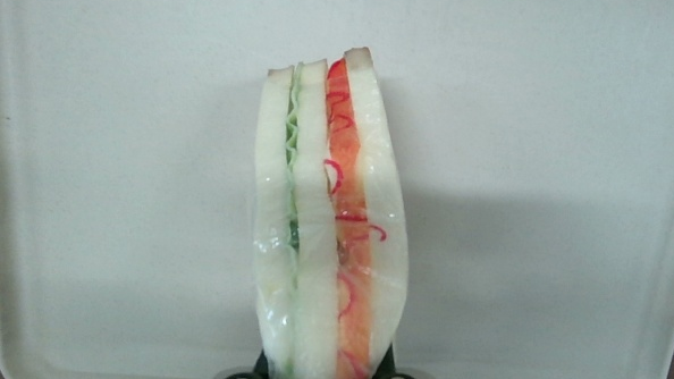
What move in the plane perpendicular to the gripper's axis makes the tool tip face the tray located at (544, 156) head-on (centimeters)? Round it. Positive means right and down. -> +11, -7
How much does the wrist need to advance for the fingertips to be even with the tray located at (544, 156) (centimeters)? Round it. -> 8
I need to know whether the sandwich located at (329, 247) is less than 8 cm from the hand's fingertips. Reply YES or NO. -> YES.
